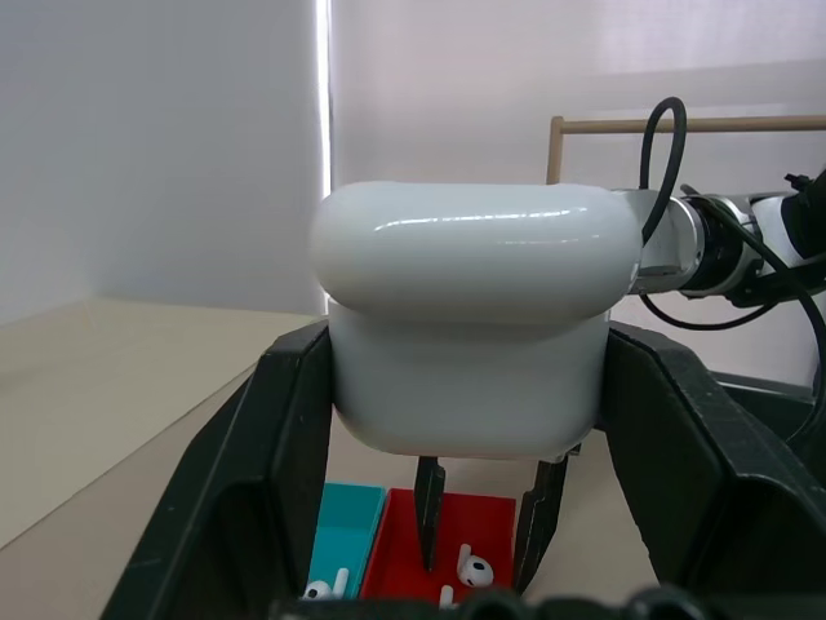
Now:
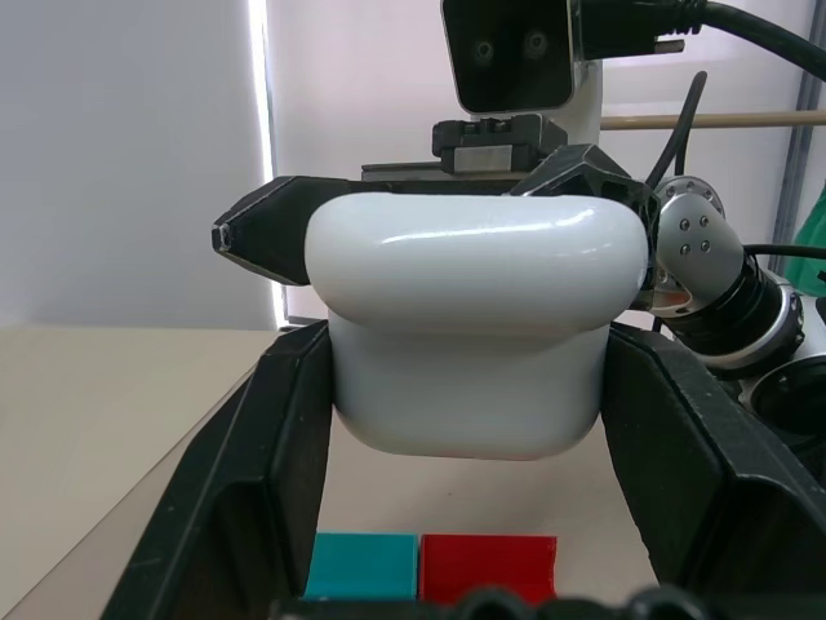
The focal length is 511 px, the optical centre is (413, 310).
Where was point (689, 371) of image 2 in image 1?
on the gripper
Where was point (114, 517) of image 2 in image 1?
[139, 455]
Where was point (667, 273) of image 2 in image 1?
hidden
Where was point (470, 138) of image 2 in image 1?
moved
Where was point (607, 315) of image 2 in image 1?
on the gripper
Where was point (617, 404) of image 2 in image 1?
on the gripper
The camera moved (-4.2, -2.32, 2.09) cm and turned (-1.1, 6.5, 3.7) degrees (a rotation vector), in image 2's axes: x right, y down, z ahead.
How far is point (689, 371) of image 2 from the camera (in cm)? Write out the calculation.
In image 1: it moves with the camera, so can't triangulate
Estimated depth ~ 7.3 cm
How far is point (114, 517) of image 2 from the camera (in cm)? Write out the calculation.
In image 1: (139, 455)
Lens distortion: small
With the camera's turn undone = (139, 455) rotated by (1.1, -6.5, -3.7) degrees = (72, 475)
Shift in x = 72 - 114 = -42 px
Pixels from centre = 72 - 413 = -341 px
Depth = (focal length * move right - pixels from centre * move ahead) / shift = (511 * (-4.2) - (-341) * 2.09) / (-42) = (-2146.2 - (-712.69)) / (-42) = -1433.51 / (-42) = 34.1 cm
